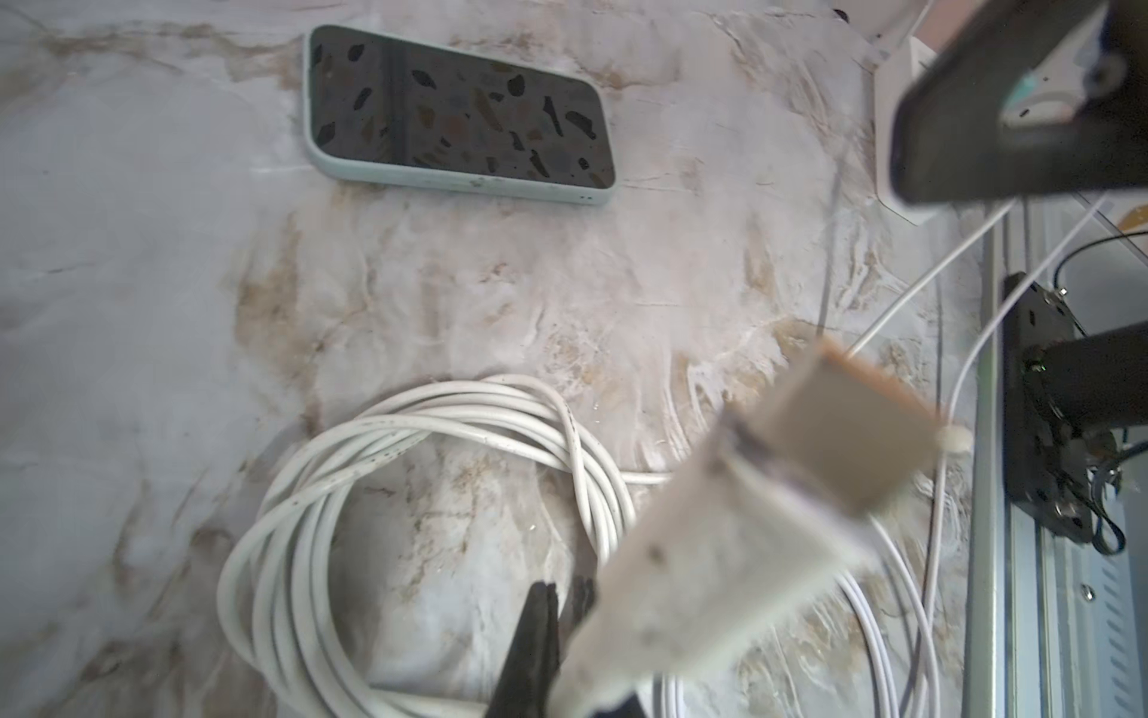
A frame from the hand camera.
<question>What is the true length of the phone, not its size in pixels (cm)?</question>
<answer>14.8</answer>
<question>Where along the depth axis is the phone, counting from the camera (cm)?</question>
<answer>18.9</answer>
